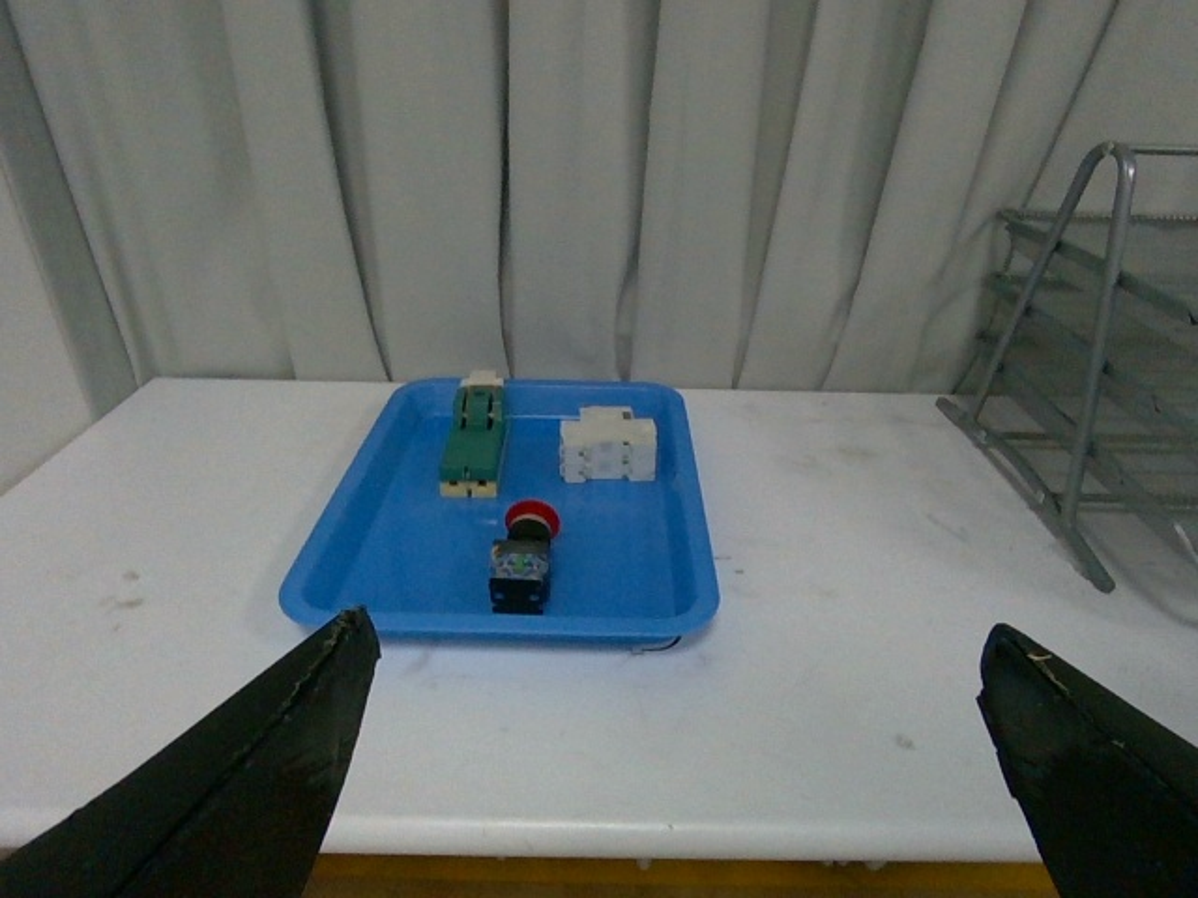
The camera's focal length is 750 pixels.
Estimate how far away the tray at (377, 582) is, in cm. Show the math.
Actual size ≈ 26.5 cm
Edge pixels: (330, 502), (706, 520)
Size in the image = sqrt((706 - 330)^2 + (520 - 502)^2) = 376 px
Depth = focal length * actual size / size in the image = 750 * 26.5 / 376 = 52.9 cm
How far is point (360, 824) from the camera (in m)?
0.357
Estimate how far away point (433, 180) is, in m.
0.637
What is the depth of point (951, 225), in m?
0.641
